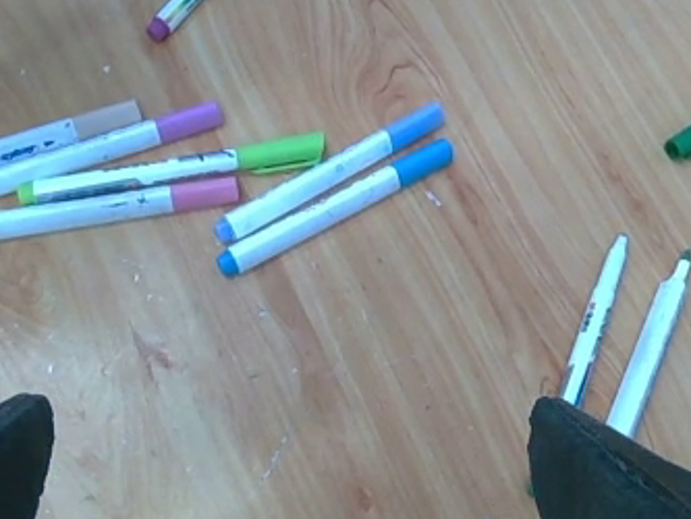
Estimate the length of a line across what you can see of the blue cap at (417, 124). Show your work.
True size ≈ 2.9 cm
Endpoints: (390, 138), (442, 112)
Size in the image = sqrt((442 - 390)^2 + (138 - 112)^2) = 58 px
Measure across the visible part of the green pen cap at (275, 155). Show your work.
True size ≈ 4.0 cm
Endpoints: (240, 163), (325, 146)
Size in the image = sqrt((325 - 240)^2 + (163 - 146)^2) = 87 px
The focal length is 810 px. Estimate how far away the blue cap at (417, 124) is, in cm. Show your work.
Depth = focal length * true size / size in the image = 810 * 2.9 / 58 = 40.5 cm
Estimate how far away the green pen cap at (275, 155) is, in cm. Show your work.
Depth = focal length * true size / size in the image = 810 * 4.0 / 87 = 37.2 cm
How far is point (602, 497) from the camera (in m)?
0.11
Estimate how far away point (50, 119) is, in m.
0.38
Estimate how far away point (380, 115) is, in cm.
39.3
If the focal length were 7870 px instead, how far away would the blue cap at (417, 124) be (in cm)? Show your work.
Depth = focal length * true size / size in the image = 7870 * 2.9 / 58 = 393.5 cm
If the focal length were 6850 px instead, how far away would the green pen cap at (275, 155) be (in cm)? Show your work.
Depth = focal length * true size / size in the image = 6850 * 4.0 / 87 = 314.9 cm
